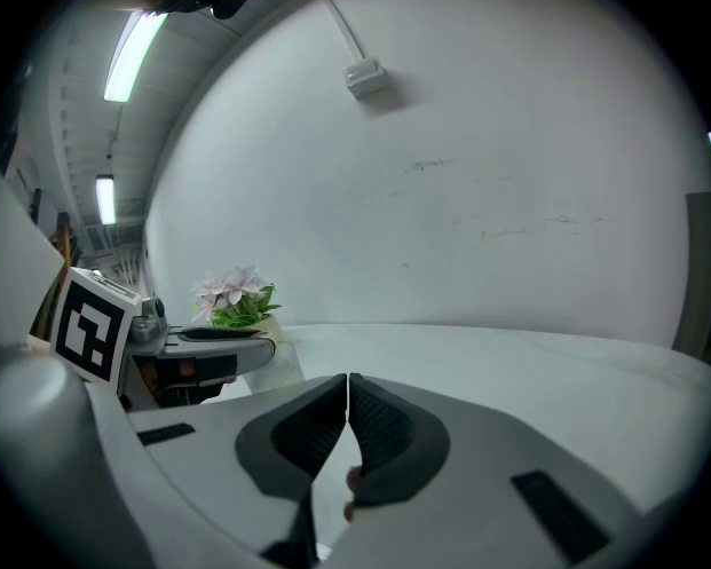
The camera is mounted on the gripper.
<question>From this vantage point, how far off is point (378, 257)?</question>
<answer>35.0 cm from the camera.</answer>
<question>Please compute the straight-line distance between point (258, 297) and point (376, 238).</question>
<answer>Estimated: 26.2 cm.</answer>
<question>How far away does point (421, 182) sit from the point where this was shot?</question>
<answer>About 28.5 cm from the camera.</answer>
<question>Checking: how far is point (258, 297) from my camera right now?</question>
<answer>It's about 31.0 cm away.</answer>
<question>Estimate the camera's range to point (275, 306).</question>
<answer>I'd say 34.1 cm.</answer>
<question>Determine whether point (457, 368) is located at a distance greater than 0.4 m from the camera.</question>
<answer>no</answer>
